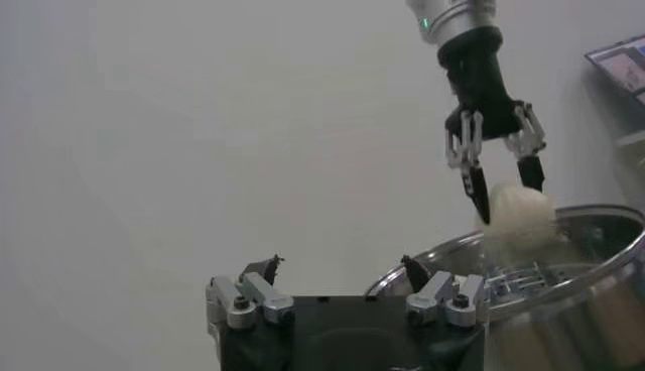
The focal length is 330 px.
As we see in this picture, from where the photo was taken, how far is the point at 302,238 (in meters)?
0.672

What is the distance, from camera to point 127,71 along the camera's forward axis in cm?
64.7

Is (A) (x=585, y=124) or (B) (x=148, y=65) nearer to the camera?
(B) (x=148, y=65)

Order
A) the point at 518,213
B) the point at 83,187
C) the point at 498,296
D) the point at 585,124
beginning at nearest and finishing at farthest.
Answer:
the point at 518,213 → the point at 498,296 → the point at 83,187 → the point at 585,124

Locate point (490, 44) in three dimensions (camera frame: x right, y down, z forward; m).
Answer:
(0.164, -0.140, 0.325)

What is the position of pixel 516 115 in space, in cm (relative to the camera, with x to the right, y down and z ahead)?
(19.0, -7.0, 32.5)

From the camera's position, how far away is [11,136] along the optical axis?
0.590 metres

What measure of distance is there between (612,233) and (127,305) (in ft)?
2.369

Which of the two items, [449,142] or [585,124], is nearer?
[449,142]

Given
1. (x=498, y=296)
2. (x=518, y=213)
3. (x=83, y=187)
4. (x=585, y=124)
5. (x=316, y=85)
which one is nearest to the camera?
(x=518, y=213)

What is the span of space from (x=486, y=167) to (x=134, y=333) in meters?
0.825

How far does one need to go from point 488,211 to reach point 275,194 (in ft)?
1.446

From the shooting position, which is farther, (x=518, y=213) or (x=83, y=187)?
(x=83, y=187)

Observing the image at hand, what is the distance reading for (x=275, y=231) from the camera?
2.177 feet

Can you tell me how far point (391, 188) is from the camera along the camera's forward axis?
0.729 m

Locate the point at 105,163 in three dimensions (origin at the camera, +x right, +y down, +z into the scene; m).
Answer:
(-0.411, -0.043, 0.617)

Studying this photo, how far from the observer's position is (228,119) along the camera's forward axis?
0.677 m

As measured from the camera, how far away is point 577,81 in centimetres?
94.2

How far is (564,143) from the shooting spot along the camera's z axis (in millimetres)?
888

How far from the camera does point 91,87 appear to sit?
0.629 m

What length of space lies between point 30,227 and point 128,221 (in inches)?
6.21

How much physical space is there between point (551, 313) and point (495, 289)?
237 millimetres

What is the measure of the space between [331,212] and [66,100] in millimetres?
549
